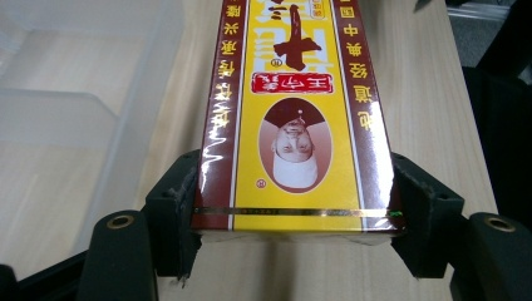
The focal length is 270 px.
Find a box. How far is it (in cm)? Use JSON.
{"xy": [296, 171], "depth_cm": 8.3}
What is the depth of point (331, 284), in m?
0.149
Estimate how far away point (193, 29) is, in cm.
23.1
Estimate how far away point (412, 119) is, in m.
0.197
